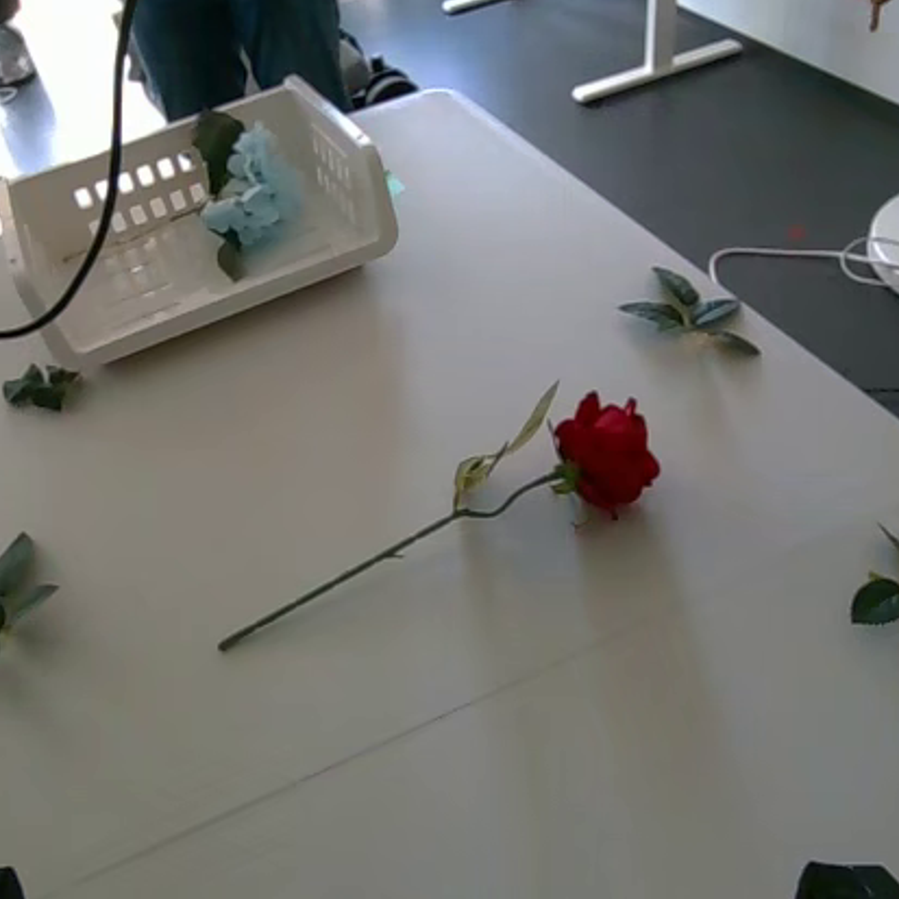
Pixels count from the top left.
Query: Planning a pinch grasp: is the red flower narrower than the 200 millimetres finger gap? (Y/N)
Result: Y
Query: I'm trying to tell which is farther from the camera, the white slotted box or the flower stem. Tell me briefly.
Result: The more distant is the white slotted box.
